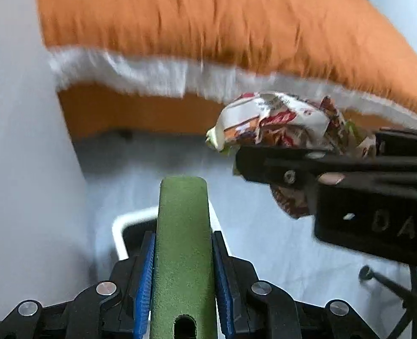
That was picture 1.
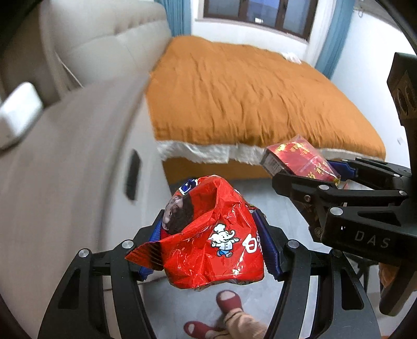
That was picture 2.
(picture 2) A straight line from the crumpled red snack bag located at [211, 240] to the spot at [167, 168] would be 65.5 cm long.
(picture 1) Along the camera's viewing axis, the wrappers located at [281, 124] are 11.1 cm out.
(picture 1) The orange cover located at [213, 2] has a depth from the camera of 51.1 cm.
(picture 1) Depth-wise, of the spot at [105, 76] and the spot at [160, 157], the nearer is the spot at [105, 76].
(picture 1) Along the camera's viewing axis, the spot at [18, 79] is 19.3 cm out.
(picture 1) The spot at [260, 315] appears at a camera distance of 6.7 cm.
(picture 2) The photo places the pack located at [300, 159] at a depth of 11.4 cm.
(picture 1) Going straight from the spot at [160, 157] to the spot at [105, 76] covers 44.7 cm.
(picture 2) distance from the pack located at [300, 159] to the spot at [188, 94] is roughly 65.0 cm
